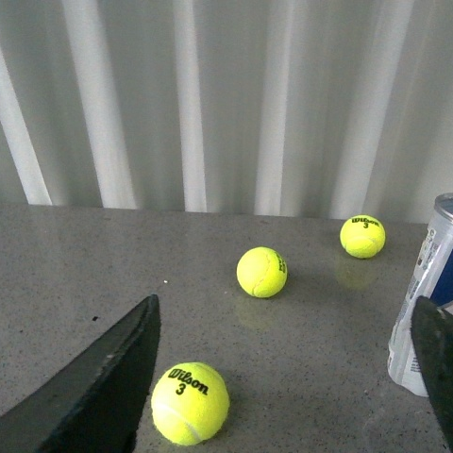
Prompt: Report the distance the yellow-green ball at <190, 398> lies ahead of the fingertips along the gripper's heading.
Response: Approx. 4.8 in.

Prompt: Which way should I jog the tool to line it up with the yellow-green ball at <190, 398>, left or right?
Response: Left.

